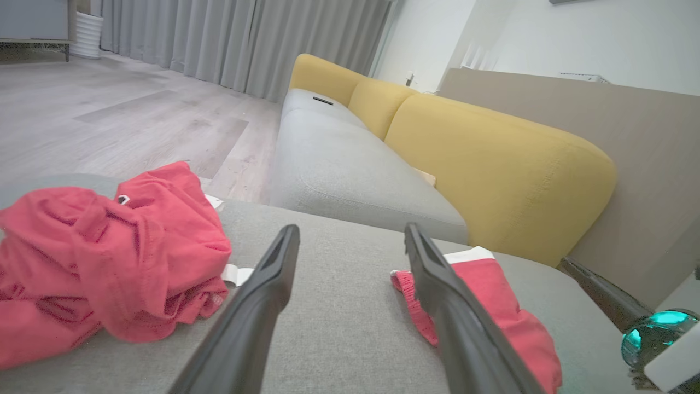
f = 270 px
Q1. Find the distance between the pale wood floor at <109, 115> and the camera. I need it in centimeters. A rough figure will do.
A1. The camera is 139 centimeters from the pale wood floor at <109, 115>.

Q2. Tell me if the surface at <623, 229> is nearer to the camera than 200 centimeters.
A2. Yep

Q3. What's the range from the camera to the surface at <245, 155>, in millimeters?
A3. Approximately 1559 millimeters.

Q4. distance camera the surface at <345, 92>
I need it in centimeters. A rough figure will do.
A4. It's 274 centimeters away.

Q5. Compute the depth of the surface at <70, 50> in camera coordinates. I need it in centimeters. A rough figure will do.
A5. 214 centimeters.

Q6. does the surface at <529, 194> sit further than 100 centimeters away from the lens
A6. Nope

